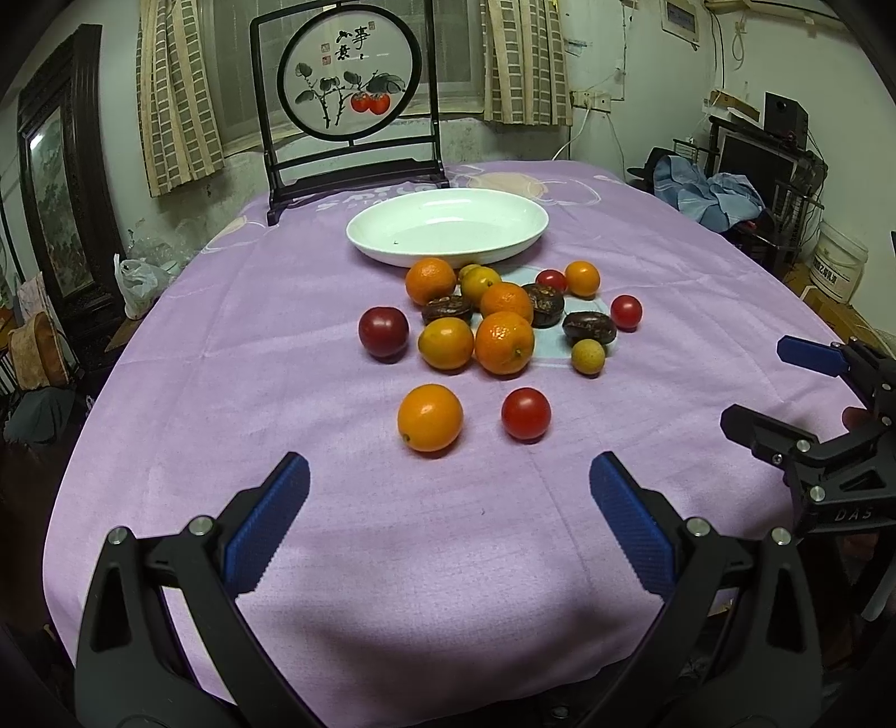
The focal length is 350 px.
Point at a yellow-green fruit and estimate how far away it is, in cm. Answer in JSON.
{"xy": [589, 357], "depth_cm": 22.7}
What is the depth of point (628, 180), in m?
1.290
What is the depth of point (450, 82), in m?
0.998
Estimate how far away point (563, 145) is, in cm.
117.5
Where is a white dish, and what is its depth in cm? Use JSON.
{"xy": [455, 225], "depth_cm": 45.2}
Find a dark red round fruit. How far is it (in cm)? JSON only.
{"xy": [384, 325], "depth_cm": 24.6}
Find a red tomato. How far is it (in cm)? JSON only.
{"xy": [527, 407], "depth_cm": 18.8}
